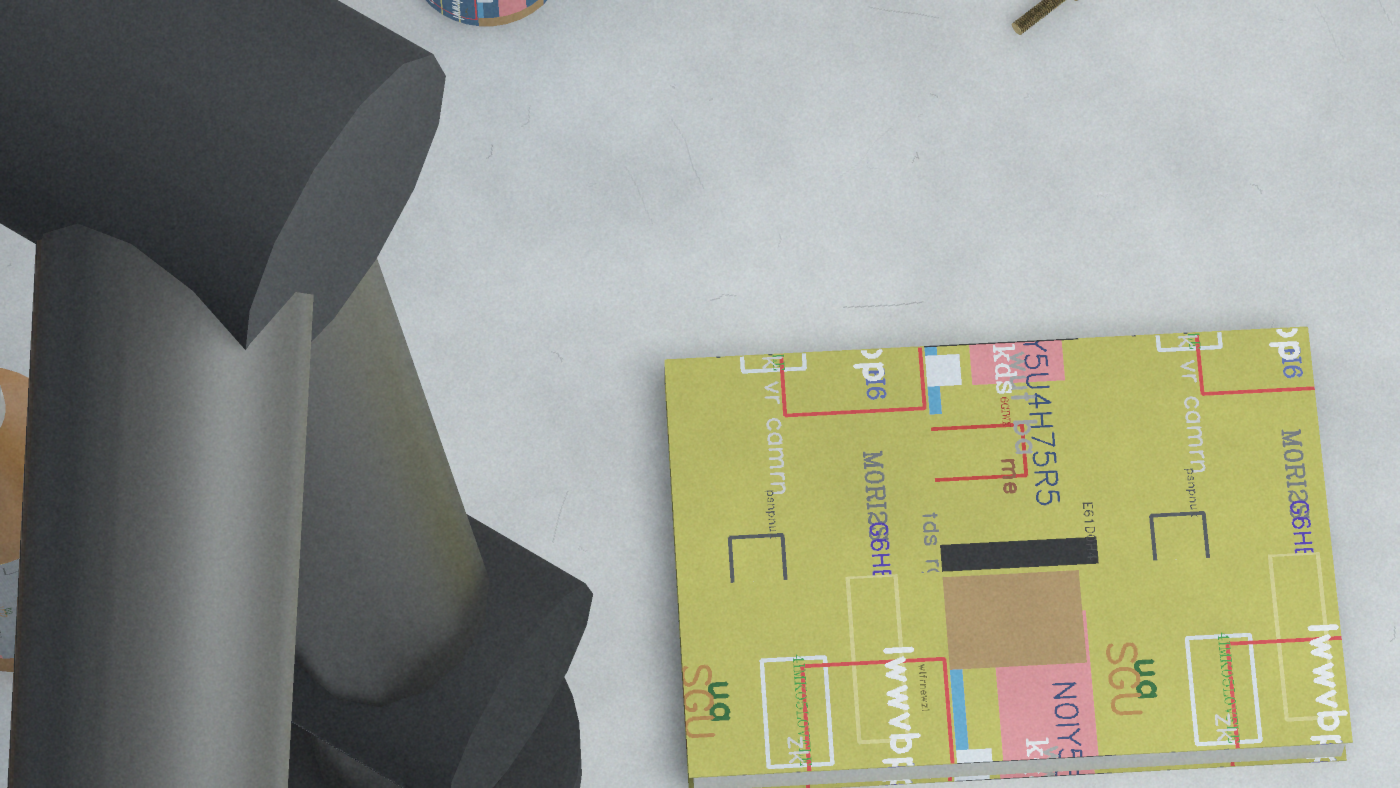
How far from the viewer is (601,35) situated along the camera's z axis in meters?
2.17

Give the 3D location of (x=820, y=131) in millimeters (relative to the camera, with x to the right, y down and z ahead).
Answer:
(47, -102, 2156)

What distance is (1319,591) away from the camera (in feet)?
6.76

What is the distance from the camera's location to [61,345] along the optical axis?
4.604ft

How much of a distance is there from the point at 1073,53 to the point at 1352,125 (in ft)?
0.37

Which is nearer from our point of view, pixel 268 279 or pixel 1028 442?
pixel 268 279

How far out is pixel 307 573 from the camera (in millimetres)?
1715

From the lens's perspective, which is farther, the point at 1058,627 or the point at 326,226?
the point at 1058,627

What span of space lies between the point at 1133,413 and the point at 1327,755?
0.15m

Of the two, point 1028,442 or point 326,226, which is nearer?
point 326,226

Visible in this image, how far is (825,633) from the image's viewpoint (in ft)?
6.74

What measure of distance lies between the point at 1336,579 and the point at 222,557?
0.78 meters

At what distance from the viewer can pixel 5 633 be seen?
6.666 feet

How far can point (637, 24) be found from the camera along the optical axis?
2174 millimetres

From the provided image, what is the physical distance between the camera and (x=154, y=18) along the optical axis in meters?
1.39

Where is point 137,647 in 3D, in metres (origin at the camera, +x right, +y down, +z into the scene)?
(-0.141, 0.063, 1.393)

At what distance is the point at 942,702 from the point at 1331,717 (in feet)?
0.47

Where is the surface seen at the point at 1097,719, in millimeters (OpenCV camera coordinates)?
(146, 119, 2041)

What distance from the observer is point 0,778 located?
6.738 ft

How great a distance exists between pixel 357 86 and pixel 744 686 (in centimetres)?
69.4

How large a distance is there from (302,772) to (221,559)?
62.8 cm
